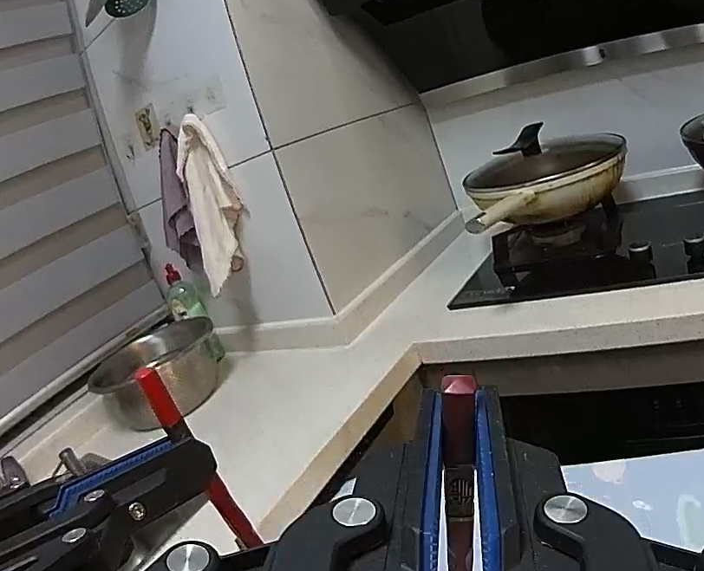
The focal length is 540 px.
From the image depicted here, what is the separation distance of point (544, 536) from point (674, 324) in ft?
2.178

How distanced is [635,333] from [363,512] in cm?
67.8

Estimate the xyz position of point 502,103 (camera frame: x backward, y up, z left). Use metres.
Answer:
(-1.179, 0.431, -0.343)

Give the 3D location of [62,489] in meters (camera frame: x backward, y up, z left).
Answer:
(-0.149, -0.065, 0.098)

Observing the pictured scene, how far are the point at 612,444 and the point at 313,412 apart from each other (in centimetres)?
46.7

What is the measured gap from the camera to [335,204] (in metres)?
0.970

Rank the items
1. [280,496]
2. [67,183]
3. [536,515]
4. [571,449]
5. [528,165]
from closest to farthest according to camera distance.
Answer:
1. [536,515]
2. [280,496]
3. [571,449]
4. [528,165]
5. [67,183]

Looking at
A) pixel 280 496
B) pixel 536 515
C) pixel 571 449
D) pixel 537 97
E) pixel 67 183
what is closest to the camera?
pixel 536 515

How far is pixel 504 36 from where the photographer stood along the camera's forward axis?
1.007 metres

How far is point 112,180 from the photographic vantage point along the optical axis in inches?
43.64

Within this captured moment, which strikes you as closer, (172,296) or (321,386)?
(321,386)

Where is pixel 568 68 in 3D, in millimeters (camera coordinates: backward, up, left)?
(-1021, 471, -449)

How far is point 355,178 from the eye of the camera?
102.6 cm

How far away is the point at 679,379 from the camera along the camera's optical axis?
25.30 inches

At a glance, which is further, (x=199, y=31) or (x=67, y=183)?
(x=67, y=183)

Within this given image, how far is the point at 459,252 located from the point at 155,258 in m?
0.687

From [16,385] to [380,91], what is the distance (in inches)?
38.33

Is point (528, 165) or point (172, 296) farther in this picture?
point (172, 296)

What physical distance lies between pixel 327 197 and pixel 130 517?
0.849 meters

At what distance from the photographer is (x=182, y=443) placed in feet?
0.551

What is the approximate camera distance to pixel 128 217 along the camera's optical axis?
1137mm

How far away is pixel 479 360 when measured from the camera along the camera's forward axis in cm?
79.1

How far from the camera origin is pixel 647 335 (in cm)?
63.6
